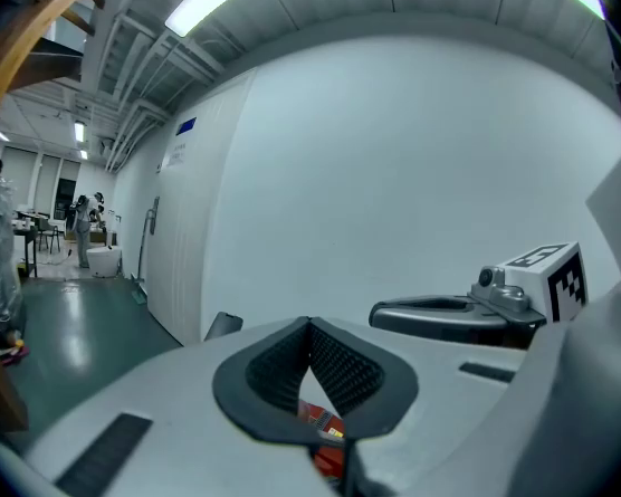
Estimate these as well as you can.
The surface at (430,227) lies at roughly 486 millimetres from the camera.
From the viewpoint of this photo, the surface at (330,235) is 616 millimetres away.
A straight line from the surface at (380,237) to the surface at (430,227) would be 173 millimetres long.
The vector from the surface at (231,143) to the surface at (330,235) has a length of 823 millimetres.
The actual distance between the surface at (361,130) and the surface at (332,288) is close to 634 millimetres.
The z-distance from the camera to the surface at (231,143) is 844 millimetres.
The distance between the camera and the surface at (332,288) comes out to 609 millimetres.
